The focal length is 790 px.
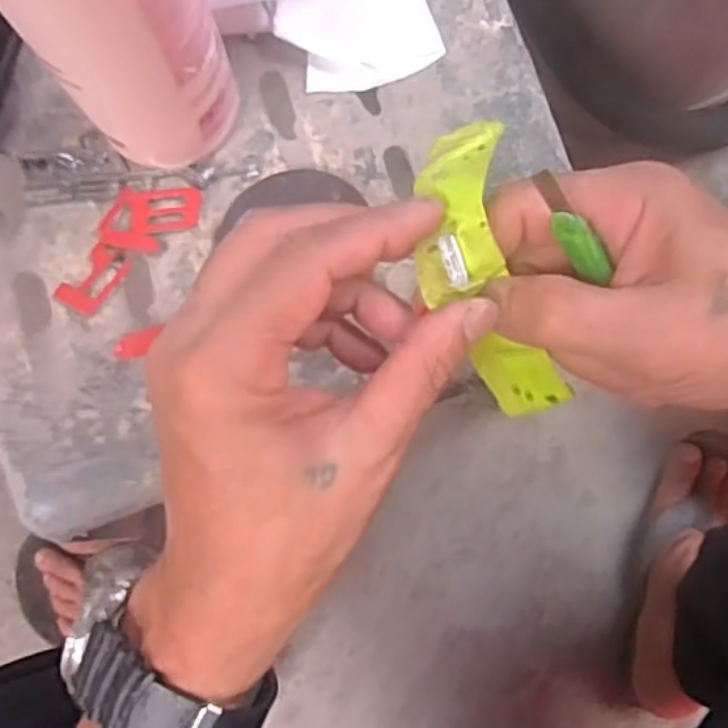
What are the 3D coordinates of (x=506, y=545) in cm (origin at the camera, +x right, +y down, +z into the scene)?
(14.0, 17.3, 77.2)

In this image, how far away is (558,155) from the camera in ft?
1.351

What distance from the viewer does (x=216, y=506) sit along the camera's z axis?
0.230 metres

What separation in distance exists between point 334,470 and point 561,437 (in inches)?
23.63

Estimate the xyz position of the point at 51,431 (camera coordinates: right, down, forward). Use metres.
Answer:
(-0.151, 0.031, 0.397)

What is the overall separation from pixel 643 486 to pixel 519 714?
0.814ft

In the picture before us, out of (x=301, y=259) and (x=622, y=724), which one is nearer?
(x=301, y=259)

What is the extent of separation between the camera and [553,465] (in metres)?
0.791

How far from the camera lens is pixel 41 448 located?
39.5 centimetres

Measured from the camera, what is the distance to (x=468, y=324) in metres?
0.248

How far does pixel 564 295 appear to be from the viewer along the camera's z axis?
244 millimetres

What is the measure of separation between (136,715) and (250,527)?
0.068 meters

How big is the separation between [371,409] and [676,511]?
0.592 meters

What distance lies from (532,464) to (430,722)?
0.258 metres

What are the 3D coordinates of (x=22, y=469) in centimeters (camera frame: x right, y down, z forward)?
(-16.2, 4.9, 39.3)

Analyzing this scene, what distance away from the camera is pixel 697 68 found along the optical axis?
0.662 metres

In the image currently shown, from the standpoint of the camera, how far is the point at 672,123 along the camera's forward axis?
0.719 metres

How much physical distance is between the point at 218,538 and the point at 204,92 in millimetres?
238

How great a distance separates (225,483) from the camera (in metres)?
0.226
